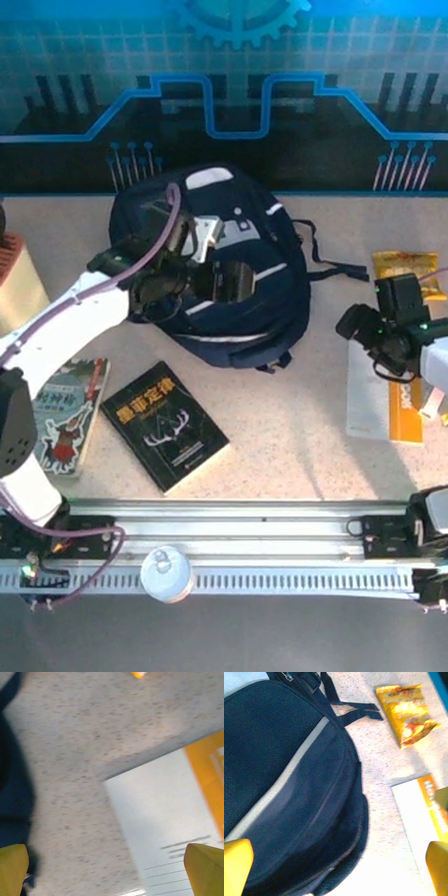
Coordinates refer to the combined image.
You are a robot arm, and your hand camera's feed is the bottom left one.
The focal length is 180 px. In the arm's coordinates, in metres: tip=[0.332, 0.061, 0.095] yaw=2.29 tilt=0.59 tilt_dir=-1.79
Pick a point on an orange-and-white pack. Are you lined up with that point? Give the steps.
Orange-and-white pack: at (172, 821)
Going straight down, the gripper lands at: (138, 823)
Offset right in the image ≈ 0.030 m
Offset up in the image ≈ 0.003 m
Image right, in the arm's axes = (cos(yaw), sin(yaw)) = (cos(2.29), sin(2.29)) = (-0.659, 0.752)
Image up, in the arm's axes = (-sin(yaw), cos(yaw)) = (-0.752, -0.659)
Move = offset right * image right + offset up * image up = 0.030 * (-0.659, 0.752) + 0.003 * (-0.752, -0.659) = (-0.022, 0.021) m
New position = tip + move = (0.332, 0.061) + (-0.022, 0.021) = (0.310, 0.082) m
Length of the move = sqrt((-0.022)^2 + 0.021^2) = 0.030 m
Lined up (within 0.02 m)? 0.030 >= 0.02, so no
